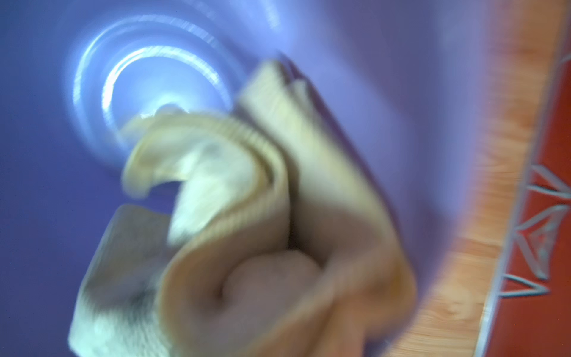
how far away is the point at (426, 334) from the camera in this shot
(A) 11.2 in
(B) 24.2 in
A
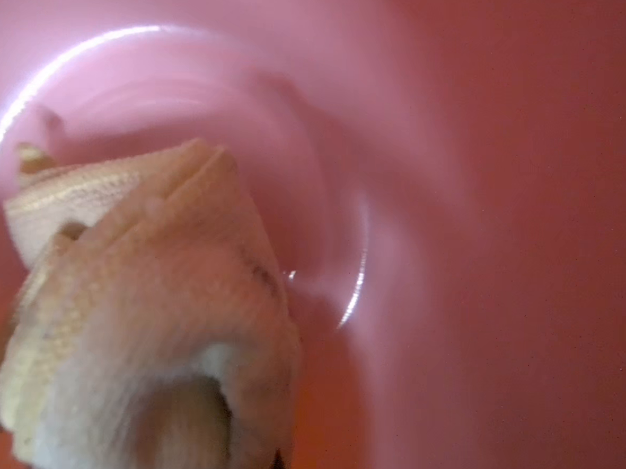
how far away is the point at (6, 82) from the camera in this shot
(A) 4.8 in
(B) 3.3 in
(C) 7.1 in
B
